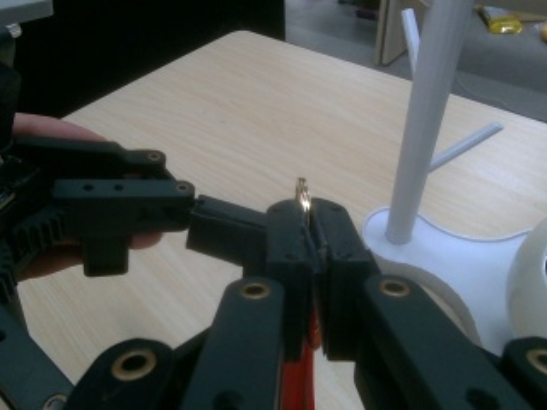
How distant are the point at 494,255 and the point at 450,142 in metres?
0.154

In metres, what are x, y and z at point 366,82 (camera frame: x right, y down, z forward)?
(0.121, -0.159, 0.483)

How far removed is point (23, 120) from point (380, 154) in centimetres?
31.9

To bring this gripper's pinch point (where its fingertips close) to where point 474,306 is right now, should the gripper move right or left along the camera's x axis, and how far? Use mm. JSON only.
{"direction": "right", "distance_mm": 128}

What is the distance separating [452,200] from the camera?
1.100 ft

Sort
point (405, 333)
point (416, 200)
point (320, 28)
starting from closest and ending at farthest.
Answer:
1. point (405, 333)
2. point (416, 200)
3. point (320, 28)

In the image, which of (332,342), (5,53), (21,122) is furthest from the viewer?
(21,122)

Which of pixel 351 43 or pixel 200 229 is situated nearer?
pixel 200 229

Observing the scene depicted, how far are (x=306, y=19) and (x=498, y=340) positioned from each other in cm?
227.6

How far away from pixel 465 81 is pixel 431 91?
1.712 meters

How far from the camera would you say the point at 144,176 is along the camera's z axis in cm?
15.4

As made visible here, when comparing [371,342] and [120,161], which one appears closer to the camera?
[371,342]

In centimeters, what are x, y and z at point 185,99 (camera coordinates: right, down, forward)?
(-11.6, -13.9, 48.8)

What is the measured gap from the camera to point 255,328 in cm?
6.0

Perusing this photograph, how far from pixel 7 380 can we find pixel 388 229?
25.6 centimetres

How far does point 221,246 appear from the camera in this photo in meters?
0.147

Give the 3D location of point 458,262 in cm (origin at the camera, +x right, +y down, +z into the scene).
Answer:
(13.7, 4.2, 27.5)

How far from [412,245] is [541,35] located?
214.2 cm

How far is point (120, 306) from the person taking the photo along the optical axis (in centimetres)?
29.2

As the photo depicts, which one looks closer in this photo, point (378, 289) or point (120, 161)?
point (378, 289)

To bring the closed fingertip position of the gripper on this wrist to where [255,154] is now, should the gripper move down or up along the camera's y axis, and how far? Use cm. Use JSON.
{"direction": "up", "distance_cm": 6.1}

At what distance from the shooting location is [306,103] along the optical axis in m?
0.460

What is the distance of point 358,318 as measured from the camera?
0.076 m

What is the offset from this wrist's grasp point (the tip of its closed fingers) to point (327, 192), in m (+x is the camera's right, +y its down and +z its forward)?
(0.043, -0.019, 0.242)

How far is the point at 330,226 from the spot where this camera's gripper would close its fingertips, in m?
0.023

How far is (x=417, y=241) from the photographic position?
29.2cm

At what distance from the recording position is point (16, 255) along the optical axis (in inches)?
4.93
